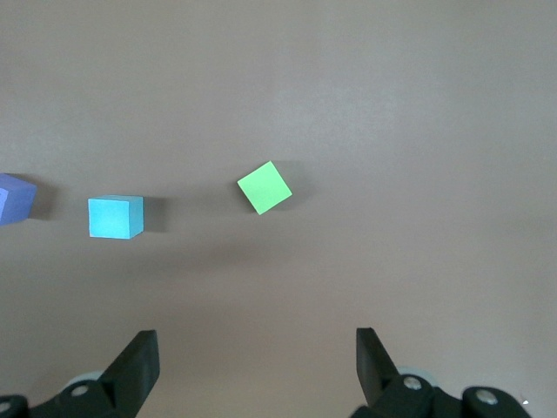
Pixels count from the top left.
[request] how far away is the spot at (465, 306) from the camera in this shot
Options: 595 mm | 121 mm | 350 mm | 205 mm
[reply] 595 mm
[request] Estimate the camera's range to the spot at (464, 274).
Options: 182 mm | 586 mm | 101 mm | 326 mm
[reply] 586 mm
[request] Give the depth of the spot at (319, 156) relative to the camera.
Options: 551 mm | 308 mm | 172 mm | 984 mm
[reply] 551 mm
